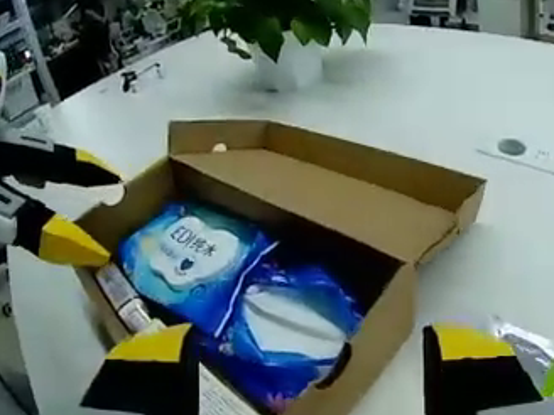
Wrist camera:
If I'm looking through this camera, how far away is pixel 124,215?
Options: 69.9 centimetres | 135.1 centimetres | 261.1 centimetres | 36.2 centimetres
36.2 centimetres
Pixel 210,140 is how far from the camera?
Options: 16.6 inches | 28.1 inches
16.6 inches
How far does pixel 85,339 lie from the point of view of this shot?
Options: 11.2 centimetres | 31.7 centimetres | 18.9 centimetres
31.7 centimetres
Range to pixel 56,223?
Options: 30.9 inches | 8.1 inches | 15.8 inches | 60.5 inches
8.1 inches
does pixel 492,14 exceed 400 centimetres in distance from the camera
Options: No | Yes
No
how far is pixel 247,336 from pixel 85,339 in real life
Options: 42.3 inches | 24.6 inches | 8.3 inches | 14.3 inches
8.3 inches
